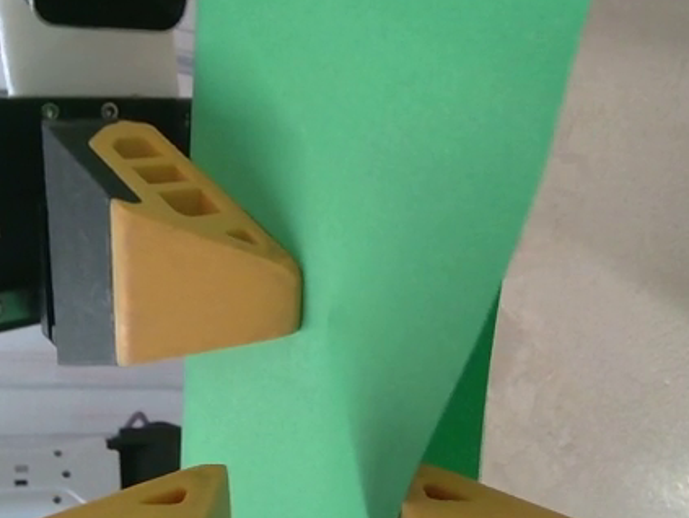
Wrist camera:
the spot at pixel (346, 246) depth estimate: 10.3cm.
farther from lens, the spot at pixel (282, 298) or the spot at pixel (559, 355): The spot at pixel (559, 355).
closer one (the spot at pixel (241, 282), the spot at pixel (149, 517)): The spot at pixel (149, 517).
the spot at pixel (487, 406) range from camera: 33.5cm.
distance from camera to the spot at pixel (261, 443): 13.3cm.
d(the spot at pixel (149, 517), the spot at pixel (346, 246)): 5.0cm.
